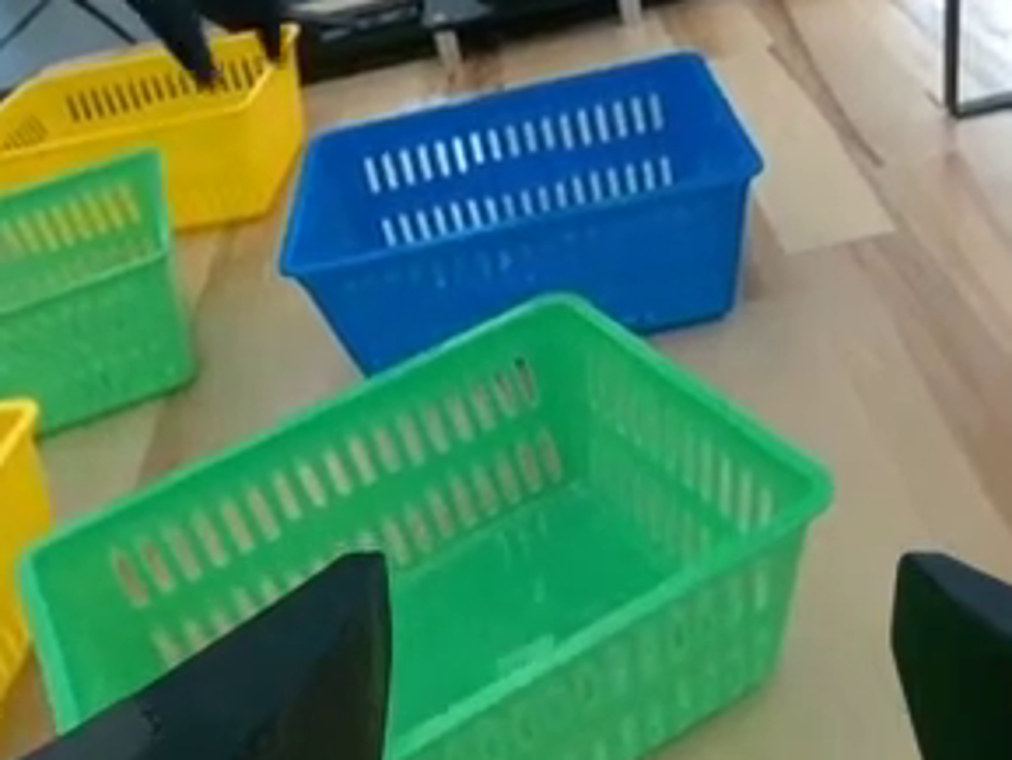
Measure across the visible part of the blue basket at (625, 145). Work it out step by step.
True span ~ 14.5 cm
Opposite edges: (289, 272), (758, 172)
Span in pixels = sqrt((758 - 289)**2 + (272 - 172)**2) = 480 px
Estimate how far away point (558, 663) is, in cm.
20.8
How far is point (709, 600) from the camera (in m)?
0.224
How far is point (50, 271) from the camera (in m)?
0.469
